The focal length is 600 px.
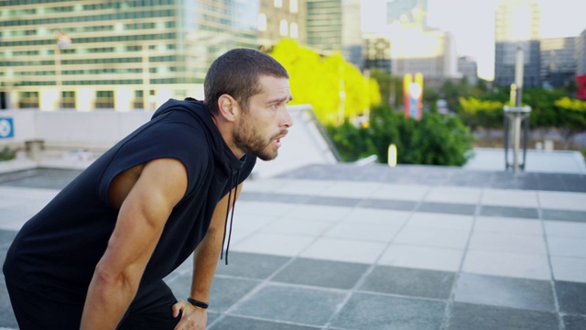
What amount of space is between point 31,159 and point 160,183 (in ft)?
39.9

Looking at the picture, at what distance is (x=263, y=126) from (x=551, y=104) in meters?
54.8

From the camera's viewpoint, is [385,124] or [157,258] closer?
[157,258]

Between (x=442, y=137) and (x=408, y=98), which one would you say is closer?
(x=442, y=137)

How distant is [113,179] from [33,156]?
1206cm

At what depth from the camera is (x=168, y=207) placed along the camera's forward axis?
5.69ft

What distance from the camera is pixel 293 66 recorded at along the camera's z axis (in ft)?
170

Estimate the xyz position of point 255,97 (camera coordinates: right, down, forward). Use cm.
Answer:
(-12, -22, 196)

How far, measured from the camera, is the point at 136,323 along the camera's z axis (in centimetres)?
225

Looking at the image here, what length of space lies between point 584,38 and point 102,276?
55.9 feet

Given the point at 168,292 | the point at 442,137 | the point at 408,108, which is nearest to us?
the point at 168,292

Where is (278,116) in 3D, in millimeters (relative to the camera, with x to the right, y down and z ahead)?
(-47, -160, 2014)

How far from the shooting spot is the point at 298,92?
50906mm

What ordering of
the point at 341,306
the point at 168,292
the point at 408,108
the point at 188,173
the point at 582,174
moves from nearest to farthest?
the point at 188,173 < the point at 168,292 < the point at 341,306 < the point at 582,174 < the point at 408,108

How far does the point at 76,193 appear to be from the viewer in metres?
1.90

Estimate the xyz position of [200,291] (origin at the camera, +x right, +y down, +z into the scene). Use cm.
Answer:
(-38, 52, 247)

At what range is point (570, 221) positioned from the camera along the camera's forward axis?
751cm

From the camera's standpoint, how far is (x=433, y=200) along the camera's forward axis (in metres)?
9.02

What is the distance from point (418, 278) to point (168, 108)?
12.2 ft

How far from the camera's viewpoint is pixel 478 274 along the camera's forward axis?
5.26m

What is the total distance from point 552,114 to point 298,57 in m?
22.1

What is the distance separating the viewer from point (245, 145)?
2.03 meters

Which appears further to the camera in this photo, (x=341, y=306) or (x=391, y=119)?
(x=391, y=119)
